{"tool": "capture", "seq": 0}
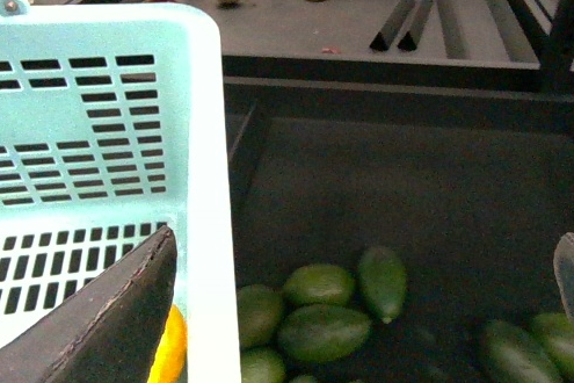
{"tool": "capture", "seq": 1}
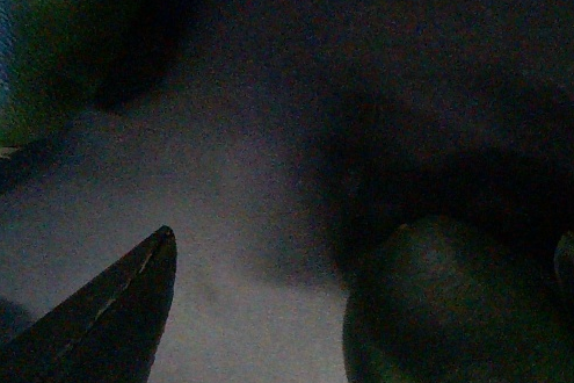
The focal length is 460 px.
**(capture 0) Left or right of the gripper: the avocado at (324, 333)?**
left

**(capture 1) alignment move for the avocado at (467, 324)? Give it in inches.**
right by 0.8 inches and down by 0.2 inches

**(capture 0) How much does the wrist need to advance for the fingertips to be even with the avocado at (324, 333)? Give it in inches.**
approx. 9.4 inches

